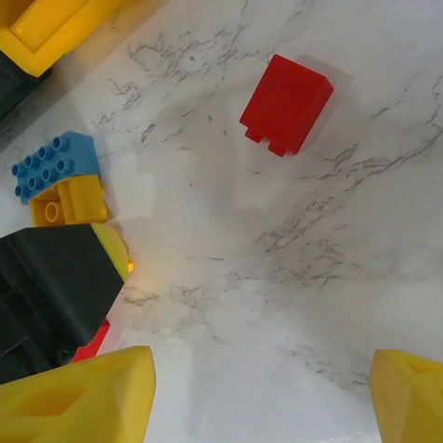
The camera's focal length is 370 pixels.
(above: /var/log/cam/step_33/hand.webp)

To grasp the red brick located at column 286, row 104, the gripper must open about three centimetres.
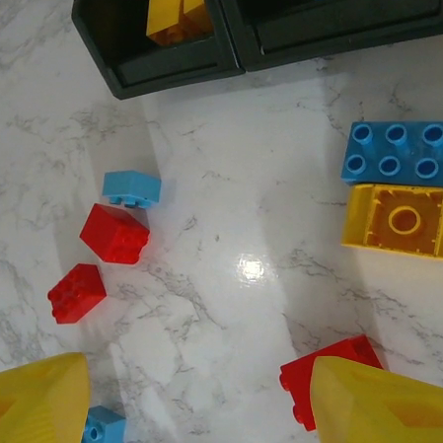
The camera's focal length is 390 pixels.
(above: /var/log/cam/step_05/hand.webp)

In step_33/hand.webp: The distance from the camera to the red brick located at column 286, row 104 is eighteen centimetres.
